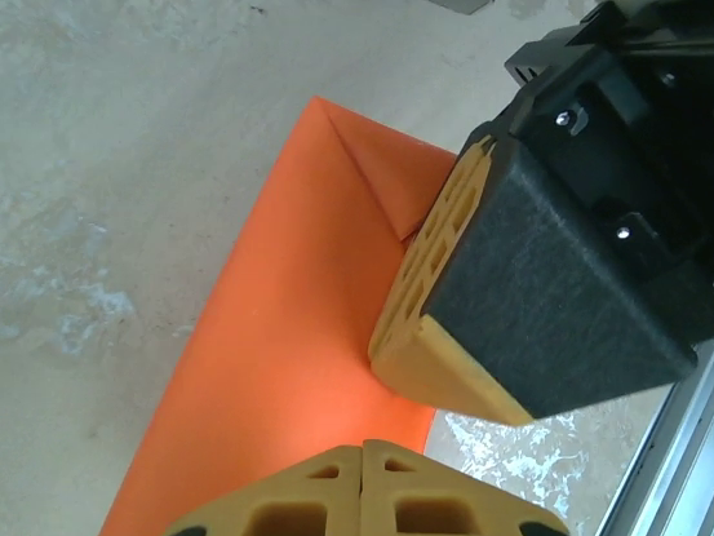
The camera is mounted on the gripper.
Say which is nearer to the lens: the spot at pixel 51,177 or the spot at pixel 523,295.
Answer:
the spot at pixel 523,295
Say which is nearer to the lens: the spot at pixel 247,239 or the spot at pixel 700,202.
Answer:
the spot at pixel 700,202
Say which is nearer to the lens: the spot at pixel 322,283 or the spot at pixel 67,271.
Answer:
the spot at pixel 322,283
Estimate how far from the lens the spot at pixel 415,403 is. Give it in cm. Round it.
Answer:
14 cm
